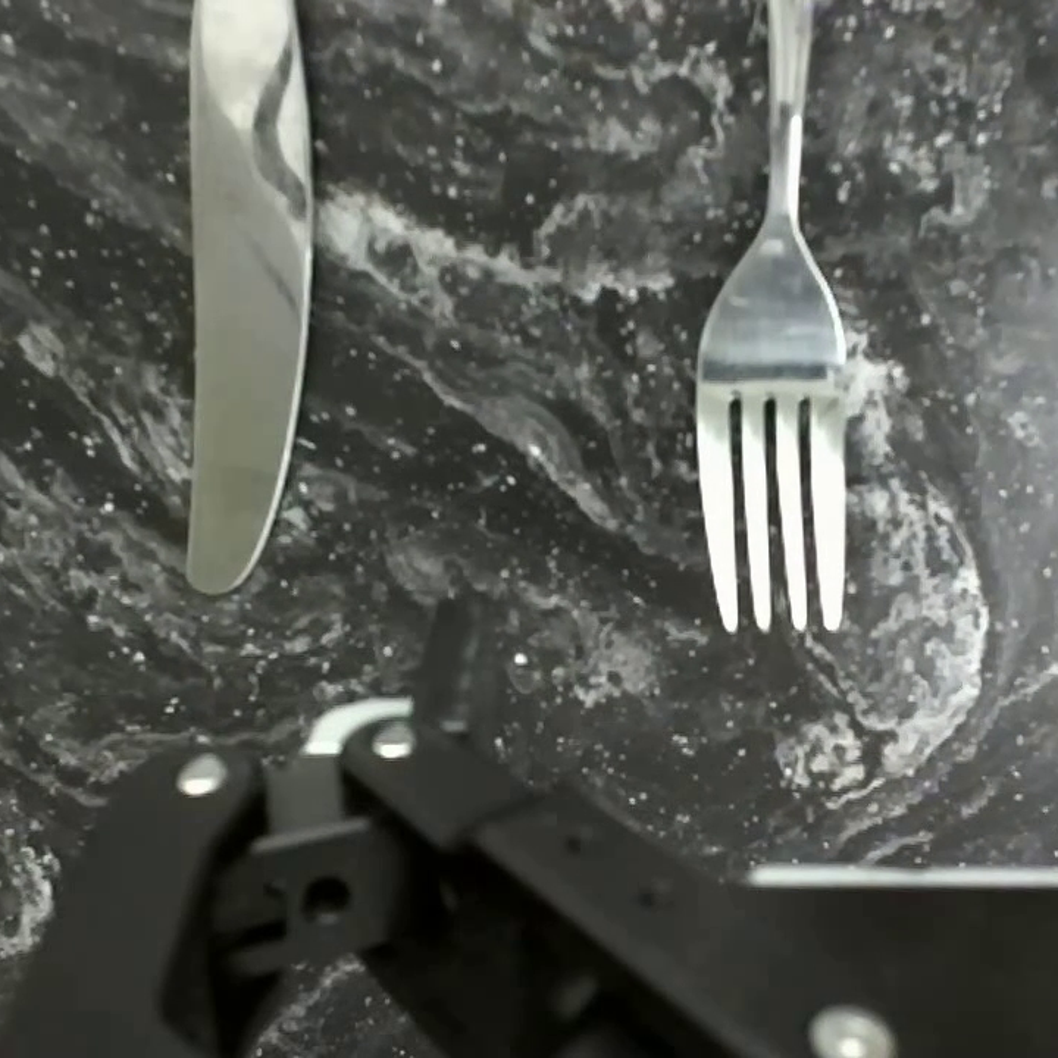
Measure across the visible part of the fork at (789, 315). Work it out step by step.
Physical size ≈ 2.3 cm
Opposite edges: (710, 315), (838, 315)
Size in the image = 838 − 710 = 128 px
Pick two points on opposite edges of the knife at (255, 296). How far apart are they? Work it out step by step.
Physical size ≈ 2.0 cm
Opposite edges: (194, 296), (309, 297)
Size in the image = √((309 − 194)² + (297 − 296)²) = 115 px
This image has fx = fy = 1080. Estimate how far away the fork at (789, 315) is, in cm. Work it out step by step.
Depth = focal length × physical size ÷ size in the image = 1080 × 2.3 ÷ 128 = 19.4 cm
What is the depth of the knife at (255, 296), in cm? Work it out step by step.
Depth = focal length × physical size ÷ size in the image = 1080 × 2.0 ÷ 115 = 18.8 cm
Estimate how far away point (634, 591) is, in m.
0.208
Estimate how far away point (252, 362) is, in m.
0.195
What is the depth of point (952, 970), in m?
0.085
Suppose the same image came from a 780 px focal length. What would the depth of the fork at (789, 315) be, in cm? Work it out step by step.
Depth = focal length × physical size ÷ size in the image = 780 × 2.3 ÷ 128 = 14.0 cm
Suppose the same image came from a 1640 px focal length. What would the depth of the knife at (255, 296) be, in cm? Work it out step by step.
Depth = focal length × physical size ÷ size in the image = 1640 × 2.0 ÷ 115 = 28.5 cm
